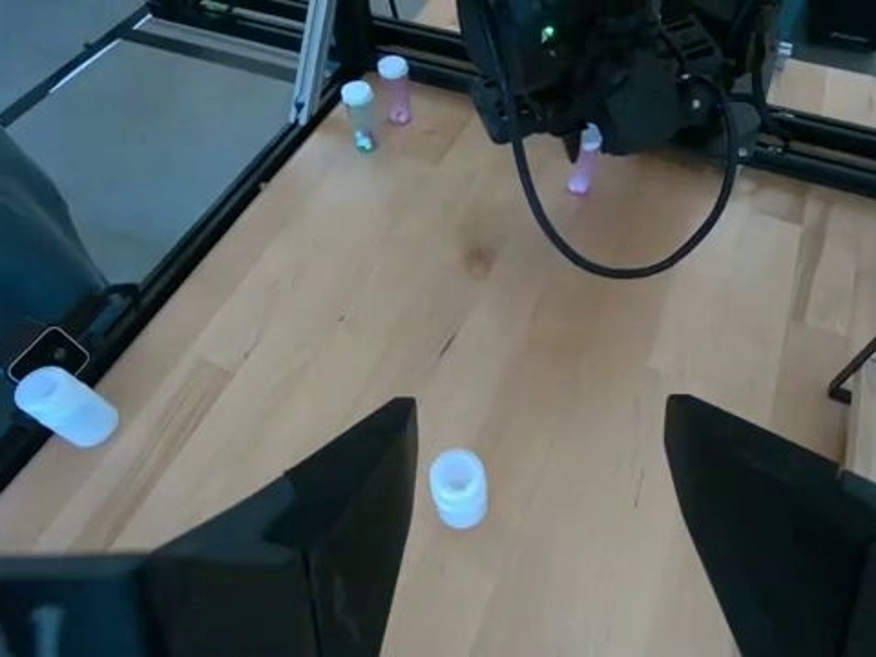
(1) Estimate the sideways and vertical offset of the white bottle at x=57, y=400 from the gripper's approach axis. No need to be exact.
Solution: Left 29 centimetres; down 12 centimetres.
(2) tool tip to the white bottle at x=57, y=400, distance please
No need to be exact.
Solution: 40 centimetres.
